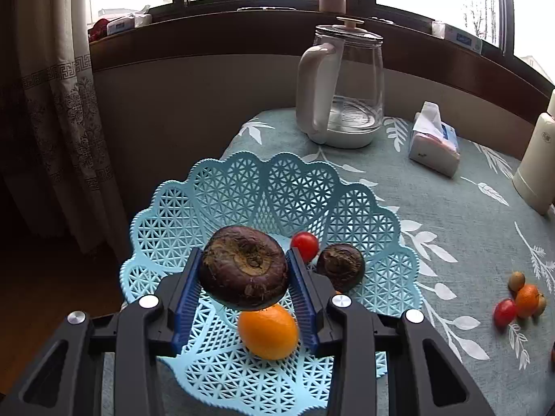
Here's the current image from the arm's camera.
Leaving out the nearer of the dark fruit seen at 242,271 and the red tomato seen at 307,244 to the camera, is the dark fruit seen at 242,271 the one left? No
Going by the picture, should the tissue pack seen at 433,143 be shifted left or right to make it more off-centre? Right
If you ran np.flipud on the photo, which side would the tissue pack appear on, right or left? Right
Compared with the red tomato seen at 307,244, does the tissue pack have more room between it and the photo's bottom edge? Yes
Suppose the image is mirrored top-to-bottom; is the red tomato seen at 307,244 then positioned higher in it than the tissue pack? Yes
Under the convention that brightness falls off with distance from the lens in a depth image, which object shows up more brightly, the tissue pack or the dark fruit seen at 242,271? The dark fruit
